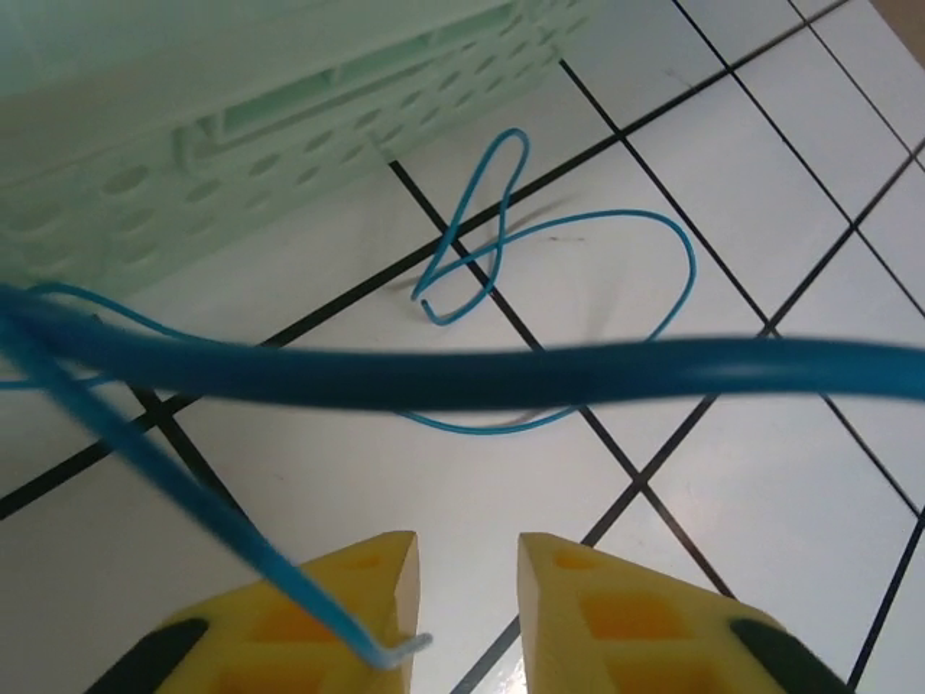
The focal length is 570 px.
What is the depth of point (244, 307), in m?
0.15
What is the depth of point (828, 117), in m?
0.31
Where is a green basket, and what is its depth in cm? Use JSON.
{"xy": [289, 130], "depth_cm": 11.4}
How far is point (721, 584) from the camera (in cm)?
18.3
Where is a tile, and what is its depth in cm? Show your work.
Location: (810, 490)
Opposite edges: (711, 412), (872, 615)
Apparent size = √((872 − 711)² + (615 − 412)²) = 259 px
Real size ≈ 9.3 cm
Depth = focal length × real size ÷ apparent size = 570 × 9.3 ÷ 259 = 20.5 cm
